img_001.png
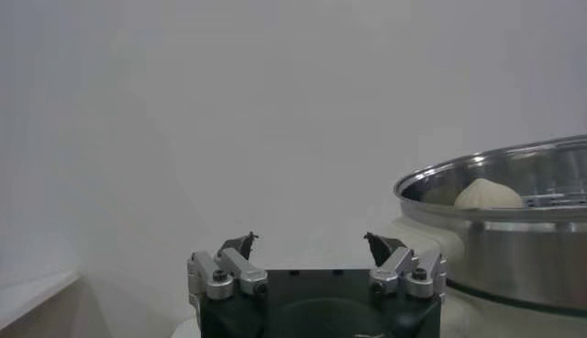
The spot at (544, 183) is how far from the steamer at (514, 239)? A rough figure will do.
The Euclidean distance from the steamer at (514, 239) to the spot at (544, 183) measures 0.24 m.

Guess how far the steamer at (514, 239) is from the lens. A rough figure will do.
The estimated depth of the steamer at (514, 239) from the camera is 0.21 m.

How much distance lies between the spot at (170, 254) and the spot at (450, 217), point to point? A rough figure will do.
The spot at (450, 217) lies at a distance from the spot at (170, 254) of about 0.57 m.

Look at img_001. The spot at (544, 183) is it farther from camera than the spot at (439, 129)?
no

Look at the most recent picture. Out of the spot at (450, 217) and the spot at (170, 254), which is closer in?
Of the spot at (450, 217) and the spot at (170, 254), the camera is closer to the spot at (450, 217).

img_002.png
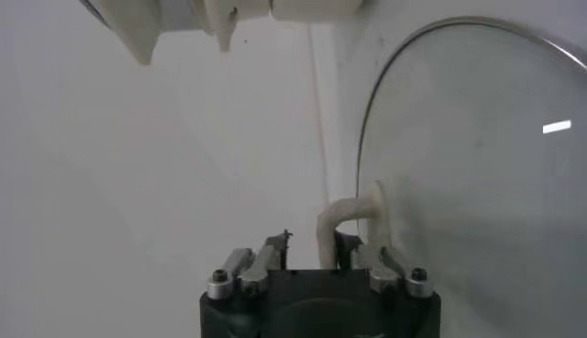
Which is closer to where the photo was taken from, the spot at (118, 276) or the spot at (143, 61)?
Depth-wise, of the spot at (118, 276) and the spot at (143, 61), the nearer is the spot at (143, 61).

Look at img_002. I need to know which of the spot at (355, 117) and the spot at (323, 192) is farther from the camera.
Of the spot at (355, 117) and the spot at (323, 192), the one sitting further away is the spot at (323, 192).

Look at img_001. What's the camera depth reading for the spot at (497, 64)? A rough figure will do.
Measured from the camera, the spot at (497, 64) is 0.62 m away.

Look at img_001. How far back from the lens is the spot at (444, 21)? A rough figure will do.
Judging by eye, the spot at (444, 21) is 0.60 m from the camera.

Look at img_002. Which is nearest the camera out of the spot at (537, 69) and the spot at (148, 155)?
Of the spot at (537, 69) and the spot at (148, 155), the shallower in depth is the spot at (537, 69).

